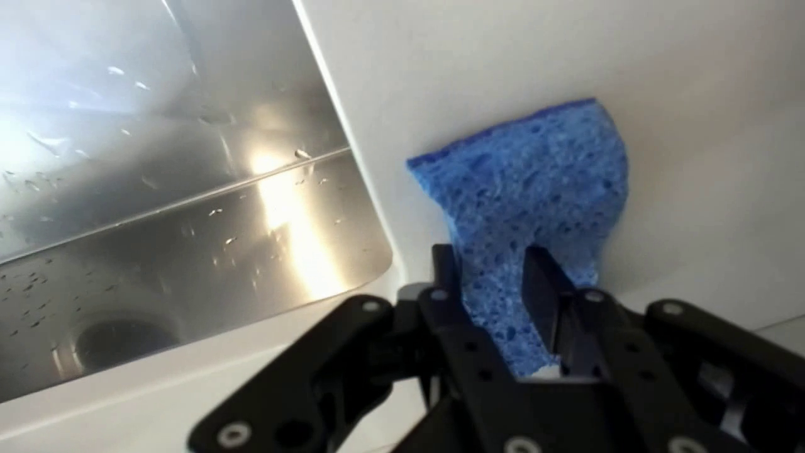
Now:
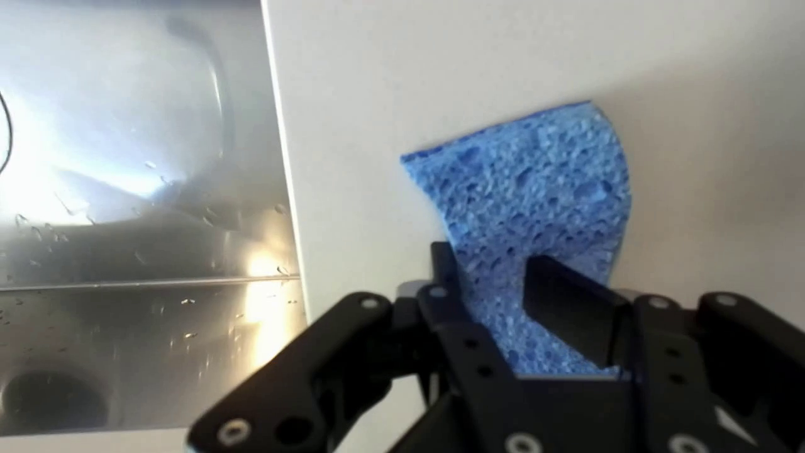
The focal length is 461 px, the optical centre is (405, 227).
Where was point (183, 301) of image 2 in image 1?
[211, 212]
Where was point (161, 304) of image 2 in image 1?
[190, 225]
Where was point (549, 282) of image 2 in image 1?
on the gripper
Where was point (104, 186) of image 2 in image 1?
[79, 113]
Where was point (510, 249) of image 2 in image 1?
moved
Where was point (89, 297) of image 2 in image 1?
[116, 237]
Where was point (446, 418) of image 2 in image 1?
on the gripper
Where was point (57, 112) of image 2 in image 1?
out of view
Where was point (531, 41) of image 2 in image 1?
out of view
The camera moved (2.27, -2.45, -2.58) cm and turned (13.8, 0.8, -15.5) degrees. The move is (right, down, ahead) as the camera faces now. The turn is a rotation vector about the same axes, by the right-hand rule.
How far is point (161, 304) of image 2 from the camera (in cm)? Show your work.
Same point in image 1: (190, 225)
Lens distortion: small
With the camera's turn undone = (190, 225) rotated by (-13.8, -0.8, 15.5) degrees = (173, 277)
Shift in y = 277 - 304 = -27 px
Pixels from centre = 277 - 227 = 50 px
Depth = (focal length · move down - pixels from centre · move ahead) / shift = (461 · (-2.45) - 50 · (-2.58)) / (-27) = (-1129.45 - (-129)) / (-27) = -1000.45 / (-27) = 37.1 cm
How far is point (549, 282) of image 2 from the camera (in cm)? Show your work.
Same point in image 1: it moves with the camera, so can't triangulate
Depth by eye ≈ 14.3 cm
